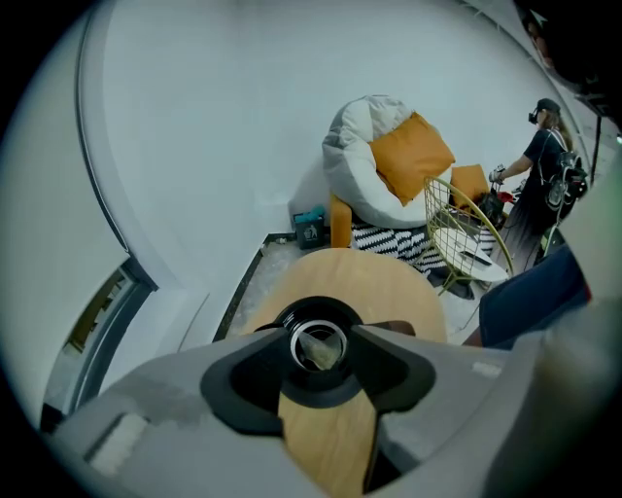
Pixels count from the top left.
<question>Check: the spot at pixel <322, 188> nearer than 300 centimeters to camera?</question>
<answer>Yes.</answer>
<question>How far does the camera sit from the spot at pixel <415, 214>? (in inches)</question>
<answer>27.2</answer>
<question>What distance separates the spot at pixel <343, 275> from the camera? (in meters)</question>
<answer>0.447</answer>
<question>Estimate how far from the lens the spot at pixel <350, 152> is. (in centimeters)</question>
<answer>60.8</answer>
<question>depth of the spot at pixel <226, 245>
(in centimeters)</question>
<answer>79.3</answer>
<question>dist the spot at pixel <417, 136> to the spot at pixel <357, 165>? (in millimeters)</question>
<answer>440</answer>
